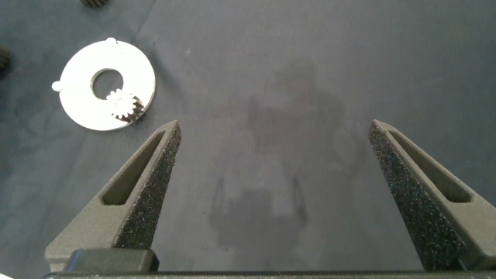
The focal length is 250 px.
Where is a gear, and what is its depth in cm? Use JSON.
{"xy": [126, 107], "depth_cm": 34.5}
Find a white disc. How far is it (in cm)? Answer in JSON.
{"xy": [109, 54], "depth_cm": 37.1}
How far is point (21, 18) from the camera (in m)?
0.395
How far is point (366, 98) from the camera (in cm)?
36.9
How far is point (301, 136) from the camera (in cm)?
36.0
